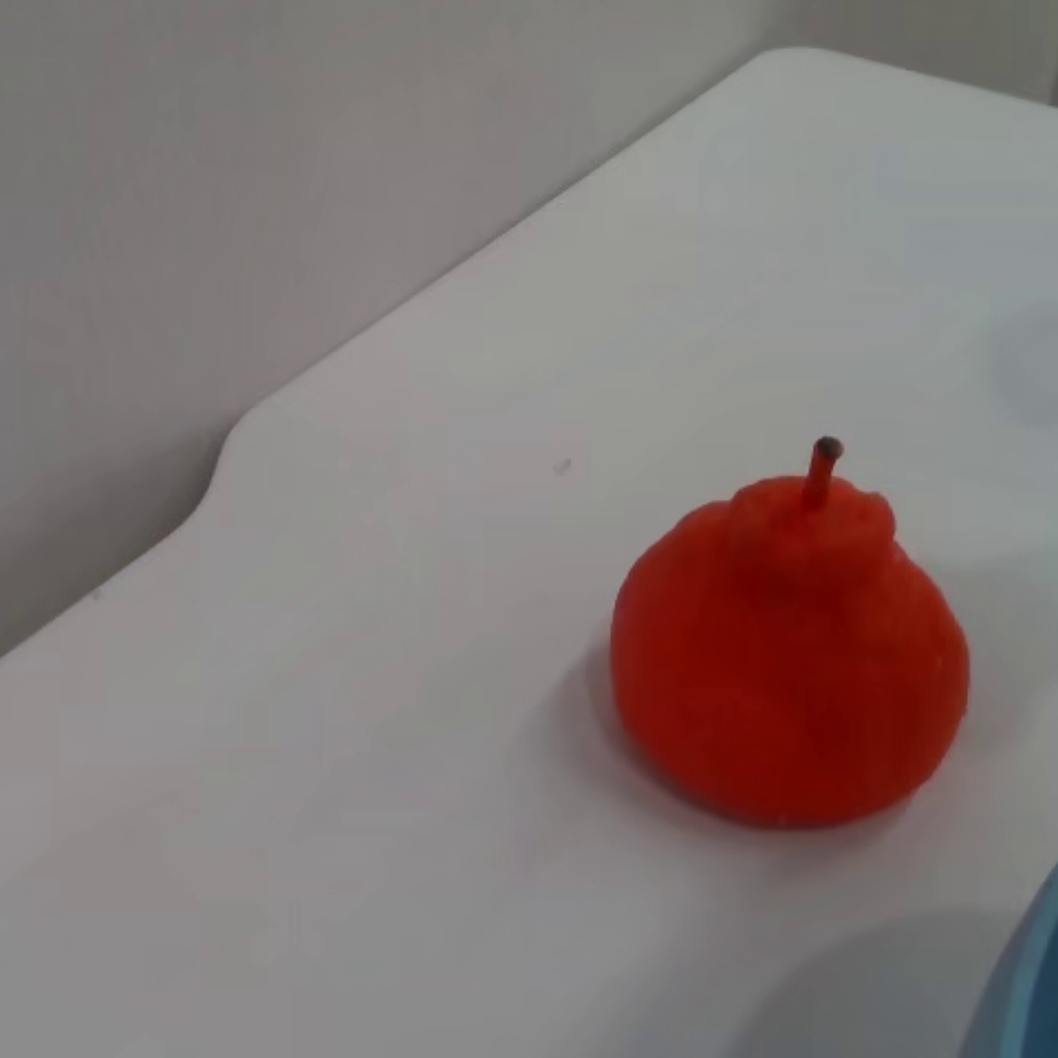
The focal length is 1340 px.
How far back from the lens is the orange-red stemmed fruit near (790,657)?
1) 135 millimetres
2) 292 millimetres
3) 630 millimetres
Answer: 2)
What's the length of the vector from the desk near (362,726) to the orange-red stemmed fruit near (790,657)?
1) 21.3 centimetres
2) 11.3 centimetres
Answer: 2)
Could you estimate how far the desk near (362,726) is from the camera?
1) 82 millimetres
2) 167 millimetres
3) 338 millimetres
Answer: 3)
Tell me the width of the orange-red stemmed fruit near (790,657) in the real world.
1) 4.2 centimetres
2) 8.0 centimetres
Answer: 2)
